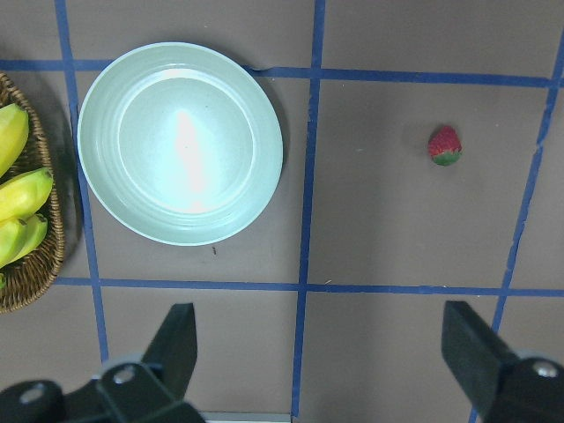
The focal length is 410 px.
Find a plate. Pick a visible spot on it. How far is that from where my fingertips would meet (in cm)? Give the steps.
Where the fingertips would meet: at (318, 310), depth ≈ 15.9 cm
Plate: at (181, 137), depth ≈ 41.2 cm
Ahead = object depth - fingertip depth = 41.2 - 15.9 = 25.3 cm
Right of the fingertips ≈ -11.9 cm
Down from the fingertips ≈ -11.2 cm
Total distance = √(ahead² + right² + down²) = √(25.3² + (-11.9)² + (-11.2)²) = 30.1 cm
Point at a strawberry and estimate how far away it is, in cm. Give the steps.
Location: (445, 147)
Edge pixels: (437, 133), (452, 163)
Span in the image = √((452 - 437)² + (163 - 133)²) = 34 px
Actual span ≈ 3.4 cm
Depth = focal length × actual span / span in the image = 410 × 3.4 / 34 = 41.0 cm
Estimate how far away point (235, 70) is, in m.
0.376
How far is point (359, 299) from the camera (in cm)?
48.6
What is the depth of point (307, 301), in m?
0.487
